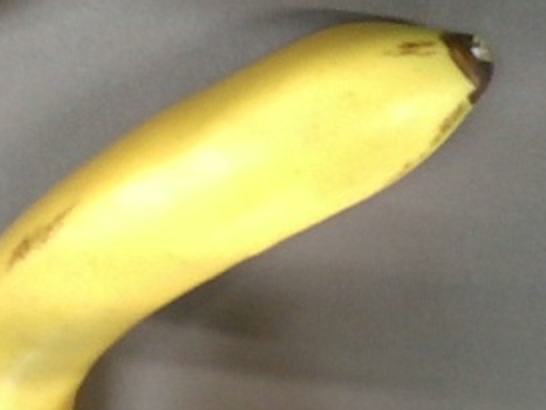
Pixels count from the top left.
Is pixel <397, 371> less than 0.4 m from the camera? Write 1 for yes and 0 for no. 1
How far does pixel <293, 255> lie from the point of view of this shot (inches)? 8.0 in.
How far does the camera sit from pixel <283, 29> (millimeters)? 180 mm.
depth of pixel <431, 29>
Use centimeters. 17.7 cm.
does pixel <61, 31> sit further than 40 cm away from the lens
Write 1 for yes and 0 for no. 0
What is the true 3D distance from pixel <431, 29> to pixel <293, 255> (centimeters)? 6.7 cm.
